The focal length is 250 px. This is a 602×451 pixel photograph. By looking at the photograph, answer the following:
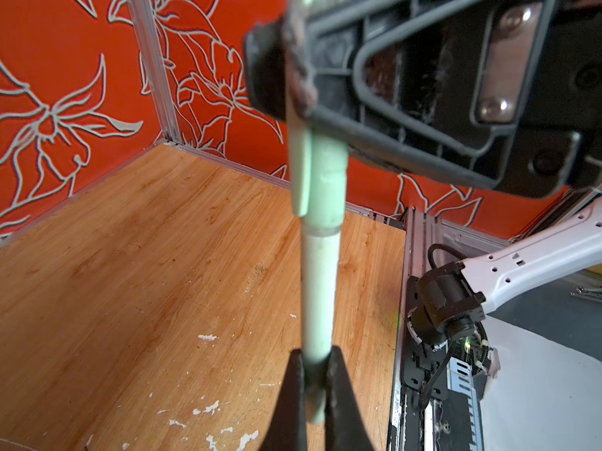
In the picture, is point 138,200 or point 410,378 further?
point 138,200

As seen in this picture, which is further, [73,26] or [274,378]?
[73,26]

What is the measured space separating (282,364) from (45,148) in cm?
59.9

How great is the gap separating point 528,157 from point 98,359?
0.510 meters

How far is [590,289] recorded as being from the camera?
0.552 meters

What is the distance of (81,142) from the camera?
1.876ft

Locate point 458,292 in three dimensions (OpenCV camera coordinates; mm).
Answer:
(217, 85, 343)

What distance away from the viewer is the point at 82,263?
0.471 m

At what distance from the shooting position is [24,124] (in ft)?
1.558

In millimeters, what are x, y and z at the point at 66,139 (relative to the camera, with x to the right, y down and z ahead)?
(-490, -169, 546)

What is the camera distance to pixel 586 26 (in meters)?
0.065

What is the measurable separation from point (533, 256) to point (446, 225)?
347 millimetres

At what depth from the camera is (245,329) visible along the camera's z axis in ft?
1.395

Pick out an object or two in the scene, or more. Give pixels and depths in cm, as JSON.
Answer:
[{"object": "pale green cap", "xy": [326, 183], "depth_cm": 6.7}]

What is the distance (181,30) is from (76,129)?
0.310m

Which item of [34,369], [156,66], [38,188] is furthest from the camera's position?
[156,66]

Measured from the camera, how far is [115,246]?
1.643 feet

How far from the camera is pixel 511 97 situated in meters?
0.073
